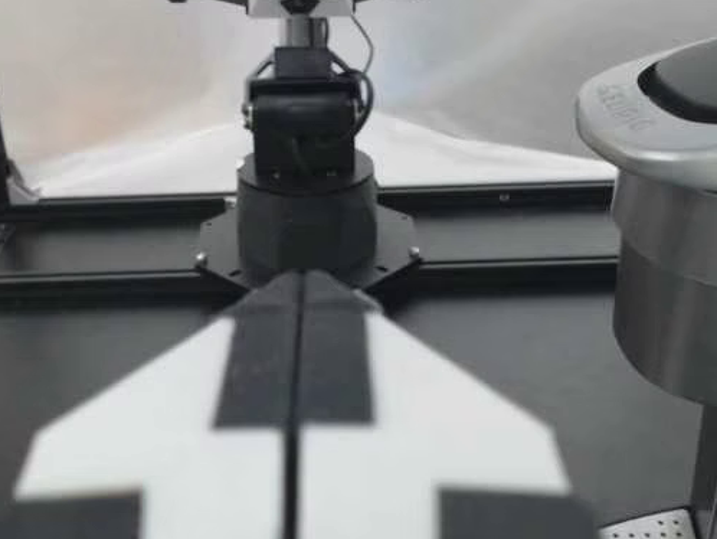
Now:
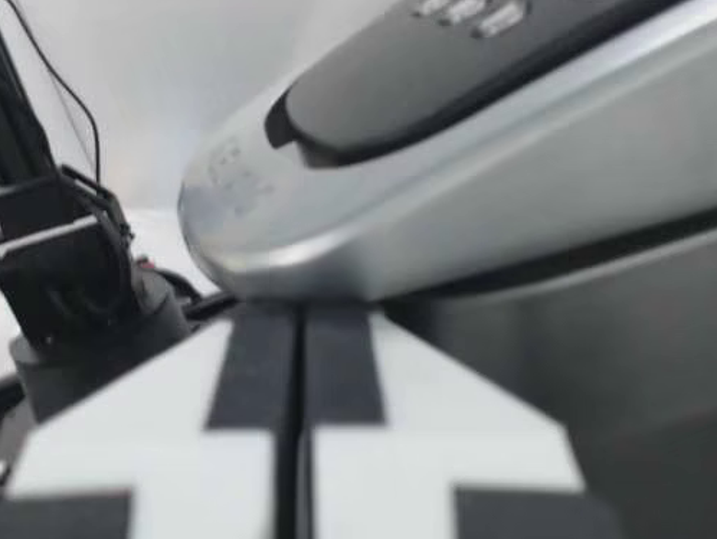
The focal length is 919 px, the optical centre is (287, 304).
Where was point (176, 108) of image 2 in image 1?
[407, 11]
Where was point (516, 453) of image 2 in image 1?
on the gripper
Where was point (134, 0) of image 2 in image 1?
out of view
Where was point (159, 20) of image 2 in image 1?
out of view
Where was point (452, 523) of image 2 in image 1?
on the gripper
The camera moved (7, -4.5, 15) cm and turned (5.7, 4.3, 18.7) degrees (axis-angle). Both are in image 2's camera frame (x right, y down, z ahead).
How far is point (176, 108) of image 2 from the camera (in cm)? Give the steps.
In image 1: (407, 11)
Lens distortion: small
Corrected for the turn = (407, 11) rotated by (-5.7, -4.3, -18.7) degrees = (254, 97)
Disparity in x = 254 - 176 = 78 px
Pixels from centre = 254 - 287 = -33 px
Depth = (focal length * move right - pixels from centre * move ahead) / disparity = (919 * 7 - (-33) * 15) / 78 = (6433 - (-495)) / 78 = 6928 / 78 = 88.8 cm
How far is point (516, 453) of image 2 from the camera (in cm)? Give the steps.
In image 1: it moves with the camera, so can't triangulate
Estimated depth ~ 7.0 cm
